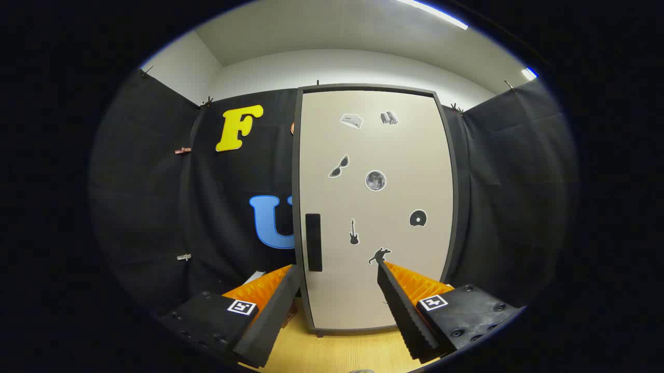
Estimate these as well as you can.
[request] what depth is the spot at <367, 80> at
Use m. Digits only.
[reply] 1.038
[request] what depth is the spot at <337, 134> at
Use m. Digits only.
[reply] 0.348
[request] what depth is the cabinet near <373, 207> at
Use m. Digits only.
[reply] 0.337
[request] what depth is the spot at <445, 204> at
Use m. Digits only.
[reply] 0.323
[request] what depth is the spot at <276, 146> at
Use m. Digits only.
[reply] 0.788
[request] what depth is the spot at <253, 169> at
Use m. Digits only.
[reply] 0.789
